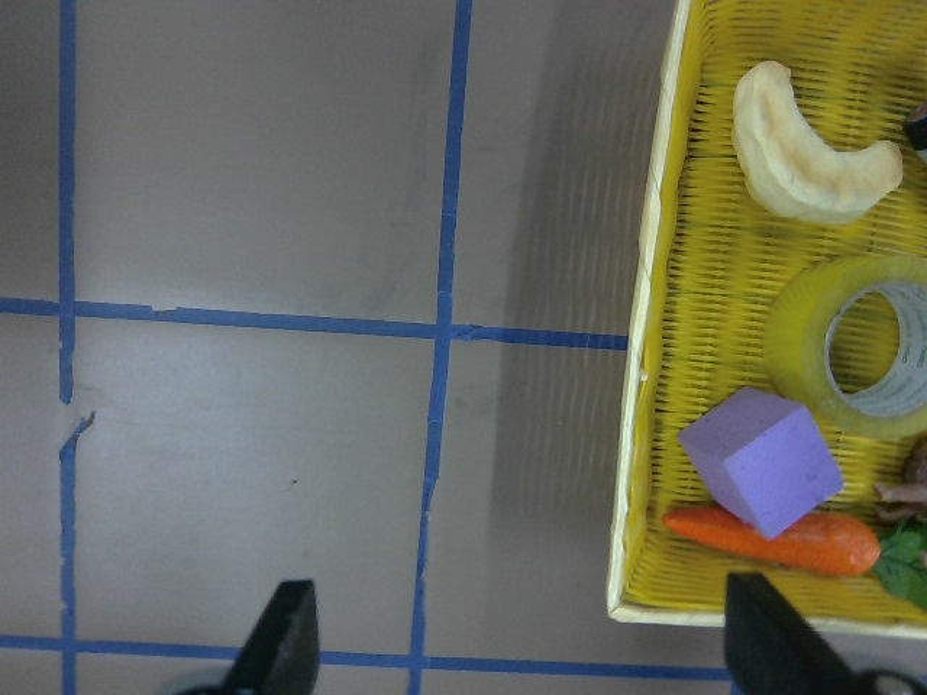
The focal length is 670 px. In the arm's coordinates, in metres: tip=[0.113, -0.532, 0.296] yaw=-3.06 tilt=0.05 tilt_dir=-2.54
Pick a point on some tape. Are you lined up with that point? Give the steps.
Tape: pixel (890, 409)
Spot straight below the gripper: (468, 403)
Gap right in the image ≈ 0.256 m
Gap up in the image ≈ -0.002 m
Image right, in the arm's axes = (cos(yaw), sin(yaw)) = (cos(-3.06), sin(-3.06)) = (-0.997, -0.082)
Image up, in the arm's axes = (-sin(yaw), cos(yaw)) = (0.082, -0.997)
Move = gap right × image right + gap up × image up = 0.256 × (-0.997, -0.082) + (-0.002) × (0.082, -0.997) = (-0.255, -0.019) m
Target = tip + move = (0.113, -0.532) + (-0.255, -0.019) = (-0.142, -0.551) m
Length of the move = √((-0.255)² + (-0.019)²) = 0.256 m
Lined up (within 0.02 m)? 0.256 ≥ 0.02, so no
